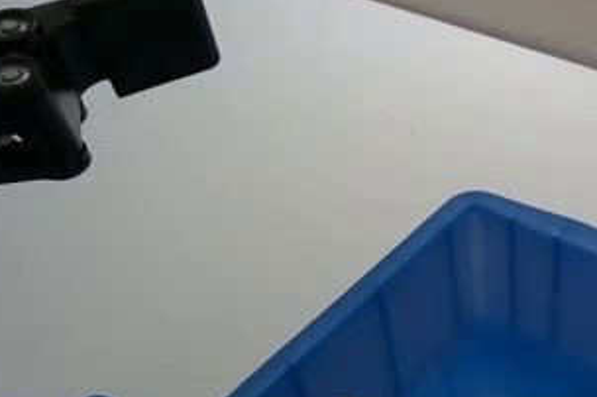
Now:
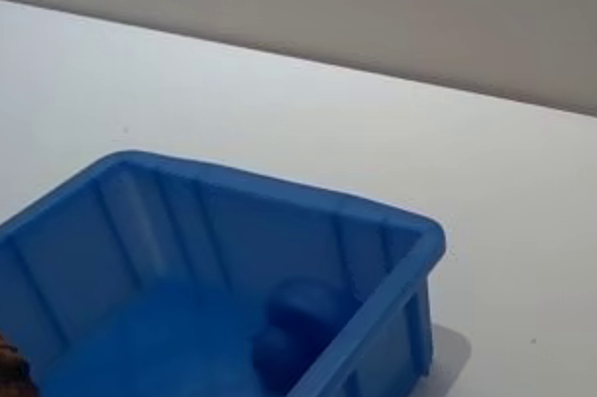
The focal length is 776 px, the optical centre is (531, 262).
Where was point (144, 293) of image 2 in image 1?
[465, 336]
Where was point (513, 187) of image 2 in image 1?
out of view
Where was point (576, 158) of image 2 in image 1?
out of view
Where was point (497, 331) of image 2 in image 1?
out of view
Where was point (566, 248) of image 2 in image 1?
out of view
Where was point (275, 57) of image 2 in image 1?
[553, 60]
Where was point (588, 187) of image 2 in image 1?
out of view
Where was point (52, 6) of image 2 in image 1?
out of view
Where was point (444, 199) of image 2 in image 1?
out of view
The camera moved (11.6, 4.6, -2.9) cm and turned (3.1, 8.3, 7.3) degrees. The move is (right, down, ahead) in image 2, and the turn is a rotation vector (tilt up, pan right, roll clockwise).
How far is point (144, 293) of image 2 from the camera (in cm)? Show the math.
Same point in image 1: (465, 336)
Lens distortion: small
Corrected for the turn = (465, 336) rotated by (-3.1, -8.3, -7.3) degrees = (362, 396)
Shift in x = 362 - 144 = 218 px
Pixels from centre = 362 - 531 = -169 px
Depth = (focal length * move right - pixels from centre * move ahead) / shift = (776 * 11.6 - (-169) * (-2.9)) / 218 = (9001.6 - 490.1) / 218 = 8511.5 / 218 = 39.0 cm
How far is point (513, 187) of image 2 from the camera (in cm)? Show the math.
Same point in image 1: out of view, so can't triangulate
Depth: about 46.8 cm
